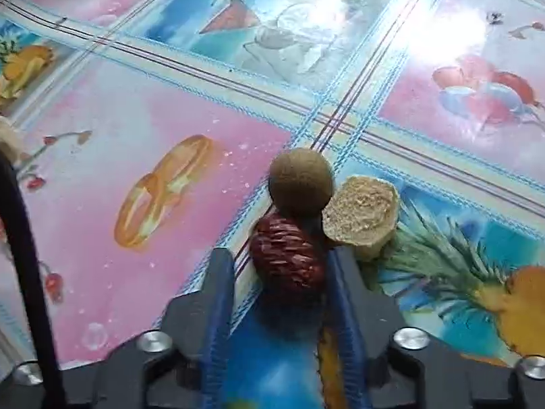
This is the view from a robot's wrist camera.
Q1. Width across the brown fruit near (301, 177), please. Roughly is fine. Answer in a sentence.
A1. I'd put it at 0.02m.

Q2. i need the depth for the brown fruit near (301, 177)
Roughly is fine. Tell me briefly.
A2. About 0.13m.

